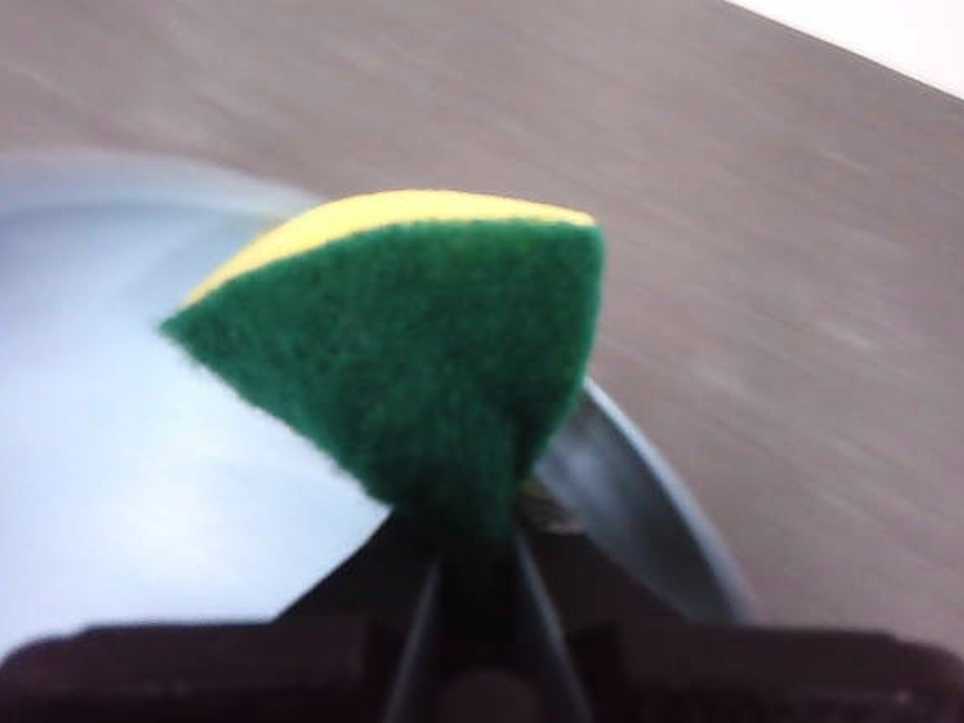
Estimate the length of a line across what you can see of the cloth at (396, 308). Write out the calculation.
True span ≈ 3.8 cm
Endpoints: (322, 451), (458, 192)
Apparent span = sqrt((458 - 322)^2 + (451 - 192)^2) = 293 px
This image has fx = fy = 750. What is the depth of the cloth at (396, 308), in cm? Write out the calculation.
Distance = focal length * true span / apparent span = 750 * 3.8 / 293 = 9.7 cm
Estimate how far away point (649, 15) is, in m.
0.568
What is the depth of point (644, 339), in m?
0.400
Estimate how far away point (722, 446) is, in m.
0.371
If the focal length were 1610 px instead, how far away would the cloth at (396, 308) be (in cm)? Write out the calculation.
Distance = focal length * true span / apparent span = 1610 * 3.8 / 293 = 20.9 cm
